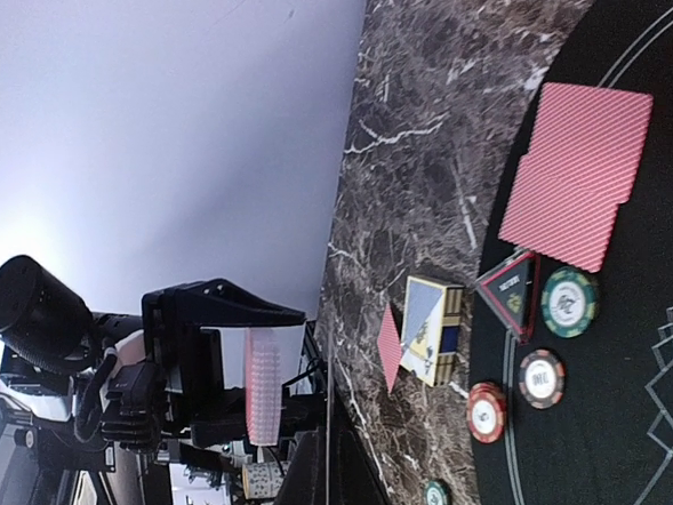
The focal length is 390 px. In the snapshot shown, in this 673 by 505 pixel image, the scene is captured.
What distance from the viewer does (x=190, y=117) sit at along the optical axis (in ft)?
1.904

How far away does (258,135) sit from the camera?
0.620 m

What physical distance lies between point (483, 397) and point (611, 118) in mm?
208

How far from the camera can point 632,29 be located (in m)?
0.156

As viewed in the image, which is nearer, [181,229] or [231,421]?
[231,421]

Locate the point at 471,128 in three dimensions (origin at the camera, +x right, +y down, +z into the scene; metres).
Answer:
(0.118, -0.107, 0.315)

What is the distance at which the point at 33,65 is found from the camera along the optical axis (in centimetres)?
46.6

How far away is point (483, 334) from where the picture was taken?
0.951 feet

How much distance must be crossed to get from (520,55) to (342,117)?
419 mm

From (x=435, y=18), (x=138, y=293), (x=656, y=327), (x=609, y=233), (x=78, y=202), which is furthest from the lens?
(x=138, y=293)

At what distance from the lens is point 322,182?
2.209 feet

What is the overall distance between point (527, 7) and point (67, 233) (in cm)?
73.3

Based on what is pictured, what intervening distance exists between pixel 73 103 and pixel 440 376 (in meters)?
0.662

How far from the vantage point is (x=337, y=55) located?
0.602 m

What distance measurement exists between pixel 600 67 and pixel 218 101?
1.804 feet

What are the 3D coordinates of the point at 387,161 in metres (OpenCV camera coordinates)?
(0.064, -0.112, 0.473)

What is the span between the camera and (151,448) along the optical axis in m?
0.157

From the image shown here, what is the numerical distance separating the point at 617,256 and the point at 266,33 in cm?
59.0

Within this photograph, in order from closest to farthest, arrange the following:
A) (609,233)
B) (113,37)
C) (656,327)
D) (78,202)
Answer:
(656,327) < (609,233) < (113,37) < (78,202)

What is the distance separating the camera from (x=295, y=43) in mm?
580

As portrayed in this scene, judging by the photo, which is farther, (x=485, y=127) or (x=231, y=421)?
(x=485, y=127)

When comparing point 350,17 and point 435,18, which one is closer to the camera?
point 435,18

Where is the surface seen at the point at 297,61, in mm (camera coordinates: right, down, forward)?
(-63, -315, 591)
